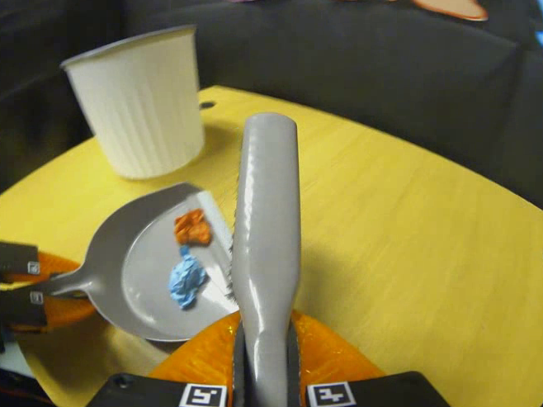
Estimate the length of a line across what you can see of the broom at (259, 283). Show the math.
Actual size ≈ 2.8 cm
Opposite edges: (233, 283), (297, 283)
Size in pixels = 297 − 233 = 64 px
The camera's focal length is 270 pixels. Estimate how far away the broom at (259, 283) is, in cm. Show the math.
Depth = focal length × actual size / size in pixels = 270 × 2.8 / 64 = 11.8 cm
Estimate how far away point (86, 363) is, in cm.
19.2
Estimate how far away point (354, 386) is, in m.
0.066
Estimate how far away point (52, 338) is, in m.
0.204
